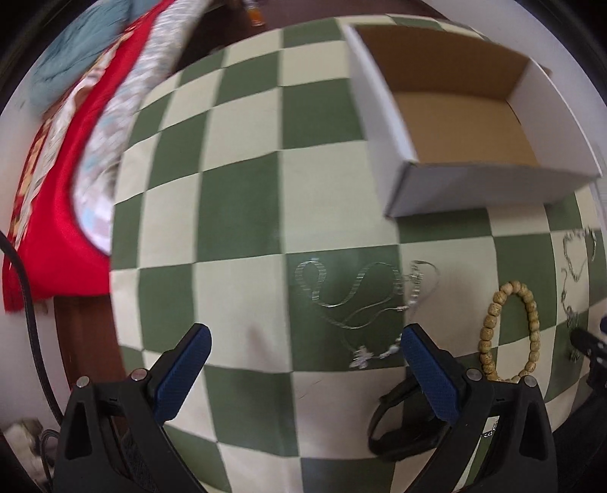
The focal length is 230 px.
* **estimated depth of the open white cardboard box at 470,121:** 137 mm.
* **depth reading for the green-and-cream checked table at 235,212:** 167 mm.
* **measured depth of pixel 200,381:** 157 mm.
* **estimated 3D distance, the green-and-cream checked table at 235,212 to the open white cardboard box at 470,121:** 215 mm.
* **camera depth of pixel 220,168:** 176 mm.
